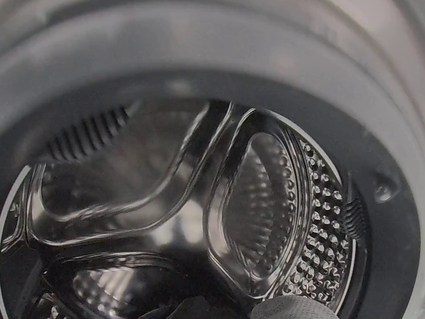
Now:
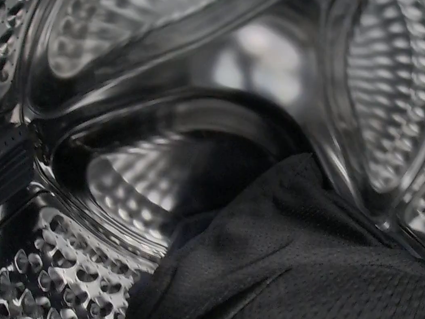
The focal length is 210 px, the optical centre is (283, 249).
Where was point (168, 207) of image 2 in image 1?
[127, 301]
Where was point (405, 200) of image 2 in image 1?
[276, 284]
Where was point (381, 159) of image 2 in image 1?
[256, 264]
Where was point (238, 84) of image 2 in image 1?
[167, 243]
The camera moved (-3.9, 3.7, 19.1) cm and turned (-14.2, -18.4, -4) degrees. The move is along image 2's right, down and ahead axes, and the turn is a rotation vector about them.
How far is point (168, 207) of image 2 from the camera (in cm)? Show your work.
Match in image 1: (127, 301)
Lens distortion: too large to triangulate
Estimated depth ≈ 22.4 cm
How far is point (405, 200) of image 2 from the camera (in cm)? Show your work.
Match in image 1: (276, 284)
Lens distortion: too large to triangulate
Estimated depth ≈ 27.0 cm
